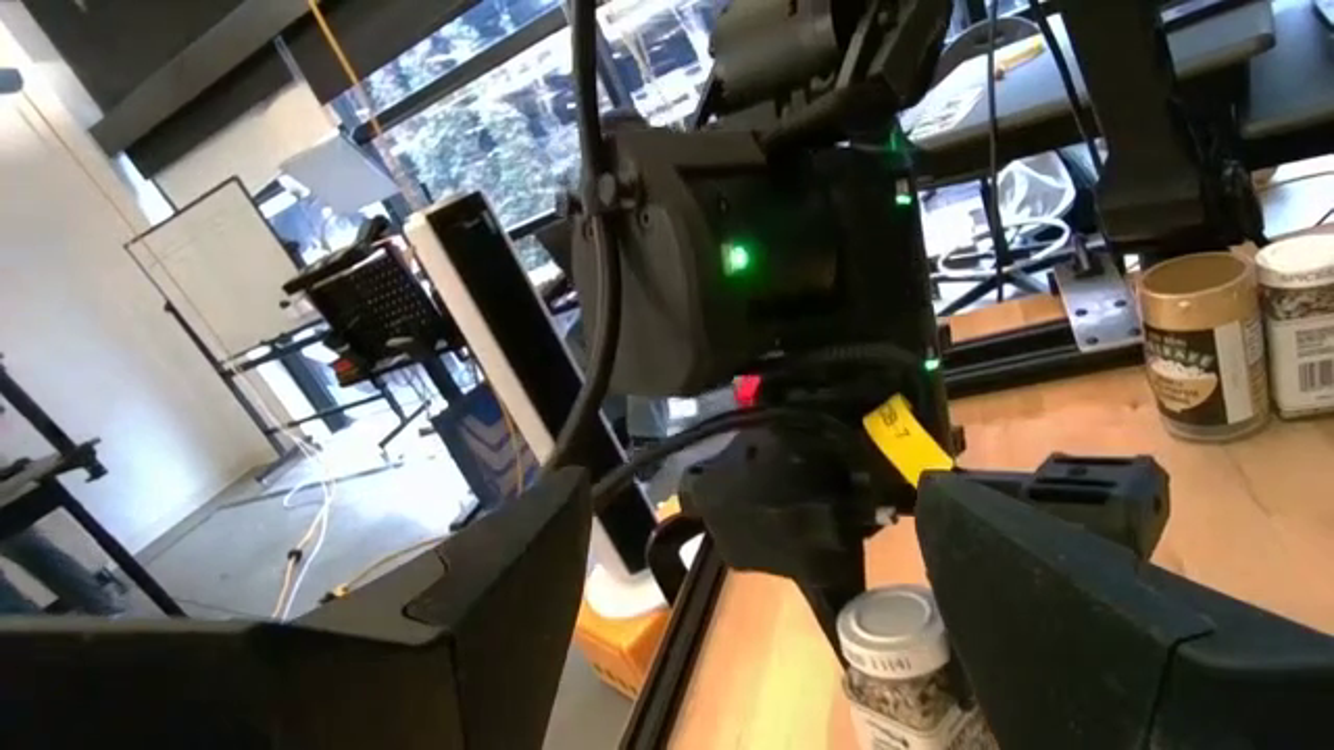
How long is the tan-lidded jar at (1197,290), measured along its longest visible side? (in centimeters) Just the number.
12
